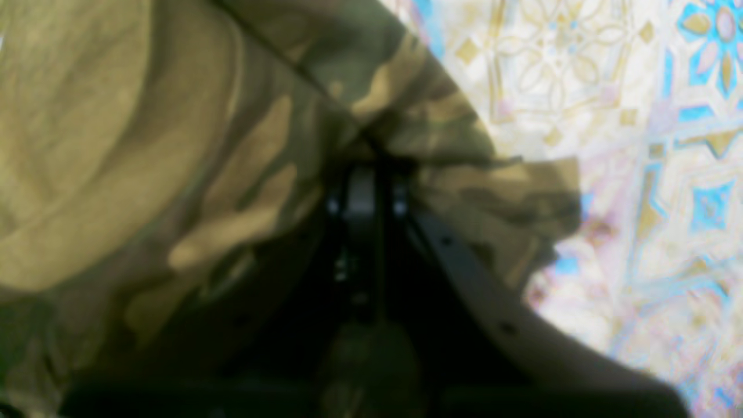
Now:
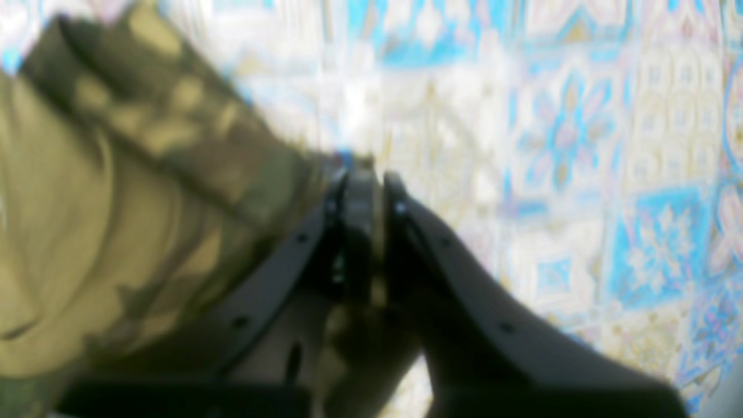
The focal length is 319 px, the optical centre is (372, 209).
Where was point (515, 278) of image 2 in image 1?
[660, 211]
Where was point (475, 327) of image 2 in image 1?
on the gripper
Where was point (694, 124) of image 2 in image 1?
out of view
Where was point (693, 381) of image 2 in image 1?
out of view
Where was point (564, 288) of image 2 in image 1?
[721, 224]
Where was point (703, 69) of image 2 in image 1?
out of view
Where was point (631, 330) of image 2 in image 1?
out of view
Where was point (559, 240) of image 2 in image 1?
[723, 159]
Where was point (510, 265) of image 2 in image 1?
[656, 192]
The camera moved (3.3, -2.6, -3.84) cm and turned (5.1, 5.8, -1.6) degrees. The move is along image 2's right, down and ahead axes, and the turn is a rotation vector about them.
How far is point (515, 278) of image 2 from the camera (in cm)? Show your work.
In image 1: (660, 211)
Lens distortion: small
Corrected for the turn = (660, 211) rotated by (-5.1, -5.8, 1.6) degrees = (607, 245)
Shift in x = 607 − 515 = 92 px
Pixels from centre = 607 − 372 = 235 px
Depth = (focal length × move right − pixels from centre × move ahead) ÷ shift = (319 × 3.3 − 235 × (-3.84)) ÷ 92 = (1052.7 − (-902.4)) ÷ 92 = 1955.1 ÷ 92 = 21.3 cm
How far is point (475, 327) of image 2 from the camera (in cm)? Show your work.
In image 1: it moves with the camera, so can't triangulate
Estimated depth ≈ 5.9 cm
